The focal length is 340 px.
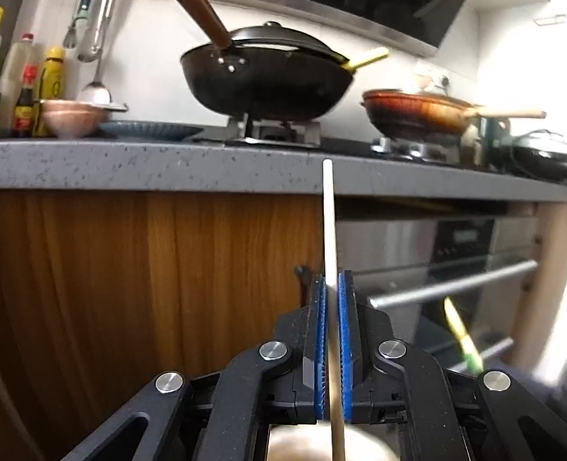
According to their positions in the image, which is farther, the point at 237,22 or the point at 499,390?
the point at 237,22

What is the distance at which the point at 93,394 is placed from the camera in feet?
1.181

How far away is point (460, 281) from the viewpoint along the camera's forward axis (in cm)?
50.9

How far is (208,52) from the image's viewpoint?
1.604 feet

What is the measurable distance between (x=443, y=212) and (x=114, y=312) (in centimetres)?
52.9

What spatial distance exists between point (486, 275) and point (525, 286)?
1.007 feet

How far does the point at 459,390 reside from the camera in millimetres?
70

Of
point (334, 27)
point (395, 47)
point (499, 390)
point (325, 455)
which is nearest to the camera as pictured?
point (499, 390)

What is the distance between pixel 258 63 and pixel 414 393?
20.62 inches

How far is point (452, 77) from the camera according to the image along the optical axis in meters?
1.134

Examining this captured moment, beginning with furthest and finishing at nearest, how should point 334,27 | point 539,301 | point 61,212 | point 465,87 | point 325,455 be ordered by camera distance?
point 465,87 → point 334,27 → point 539,301 → point 61,212 → point 325,455

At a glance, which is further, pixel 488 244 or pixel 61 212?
pixel 488 244

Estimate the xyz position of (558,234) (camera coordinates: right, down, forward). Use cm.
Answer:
(78.6, 2.9, 73.5)

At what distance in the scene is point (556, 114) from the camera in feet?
2.808

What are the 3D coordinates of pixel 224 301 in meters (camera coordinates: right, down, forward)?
(-0.073, 0.086, 0.398)

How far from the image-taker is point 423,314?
545 millimetres

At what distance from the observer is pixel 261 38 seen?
477 mm

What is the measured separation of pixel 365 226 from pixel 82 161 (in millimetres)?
355

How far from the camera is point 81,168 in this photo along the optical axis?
27.6cm

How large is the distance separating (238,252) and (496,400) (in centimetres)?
34.5

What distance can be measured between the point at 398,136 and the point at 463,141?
0.397 meters

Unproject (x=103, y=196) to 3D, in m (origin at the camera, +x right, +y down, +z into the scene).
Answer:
(-0.189, -0.031, 0.314)

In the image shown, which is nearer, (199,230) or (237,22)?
(199,230)
